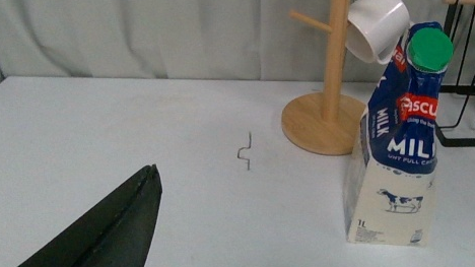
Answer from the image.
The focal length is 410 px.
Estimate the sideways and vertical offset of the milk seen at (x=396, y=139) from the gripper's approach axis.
Right by 77 millimeters, then down by 118 millimeters.

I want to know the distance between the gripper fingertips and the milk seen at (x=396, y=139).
About 217 millimeters.

